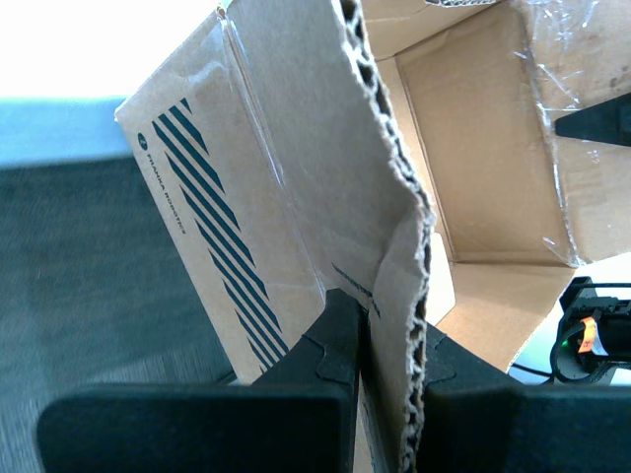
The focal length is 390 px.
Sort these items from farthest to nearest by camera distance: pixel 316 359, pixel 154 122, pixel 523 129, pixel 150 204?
pixel 523 129 → pixel 150 204 → pixel 154 122 → pixel 316 359

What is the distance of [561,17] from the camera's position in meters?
0.249

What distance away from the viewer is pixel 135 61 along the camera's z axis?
0.196 metres

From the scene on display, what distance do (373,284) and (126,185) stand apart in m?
0.155

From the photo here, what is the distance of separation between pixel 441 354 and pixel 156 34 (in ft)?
0.704

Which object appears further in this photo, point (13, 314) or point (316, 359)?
point (13, 314)

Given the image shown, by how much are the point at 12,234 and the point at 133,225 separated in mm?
48

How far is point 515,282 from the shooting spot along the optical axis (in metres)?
0.310

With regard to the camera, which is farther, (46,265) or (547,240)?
(547,240)

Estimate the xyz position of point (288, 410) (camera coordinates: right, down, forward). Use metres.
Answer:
(-0.003, 0.015, 0.035)

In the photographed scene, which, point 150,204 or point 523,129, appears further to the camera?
point 523,129

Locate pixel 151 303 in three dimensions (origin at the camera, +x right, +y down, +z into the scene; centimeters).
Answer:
(-8.8, 3.2, 19.6)

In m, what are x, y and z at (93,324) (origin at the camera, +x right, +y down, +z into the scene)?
(-0.107, 0.040, 0.178)

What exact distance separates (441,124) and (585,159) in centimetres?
10.8

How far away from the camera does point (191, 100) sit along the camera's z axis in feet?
0.434

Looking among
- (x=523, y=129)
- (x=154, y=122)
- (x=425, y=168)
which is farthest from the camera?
(x=425, y=168)

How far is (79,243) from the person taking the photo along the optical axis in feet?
0.580

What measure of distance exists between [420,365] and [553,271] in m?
0.293

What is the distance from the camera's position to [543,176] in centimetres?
28.7

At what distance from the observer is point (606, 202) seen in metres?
0.278

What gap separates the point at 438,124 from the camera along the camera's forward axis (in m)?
0.328

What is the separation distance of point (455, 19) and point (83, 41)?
232 millimetres

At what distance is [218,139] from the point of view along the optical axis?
0.430 feet
